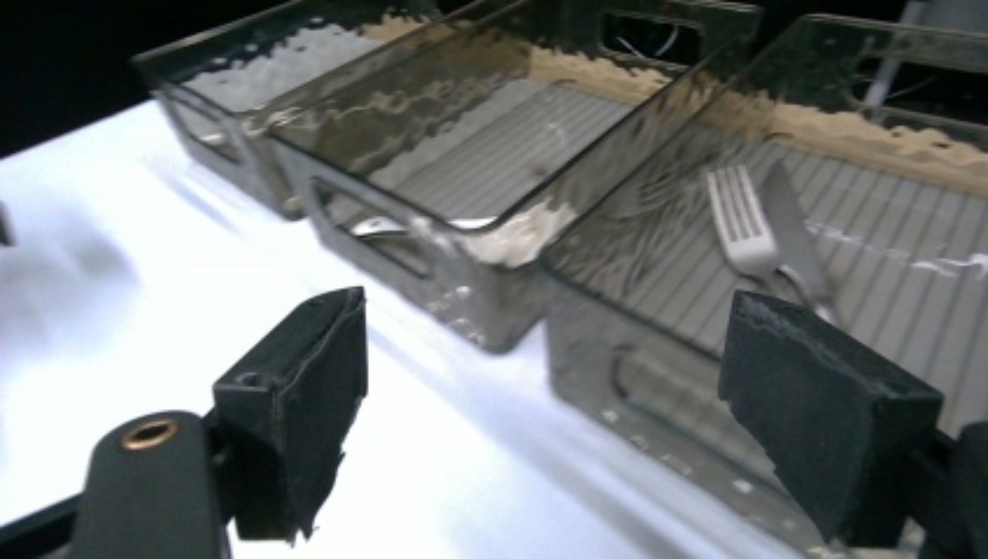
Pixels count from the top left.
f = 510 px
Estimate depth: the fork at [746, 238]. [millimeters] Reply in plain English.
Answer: Maybe 258 millimeters.
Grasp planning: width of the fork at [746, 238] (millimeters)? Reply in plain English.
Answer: I'd estimate 25 millimeters.
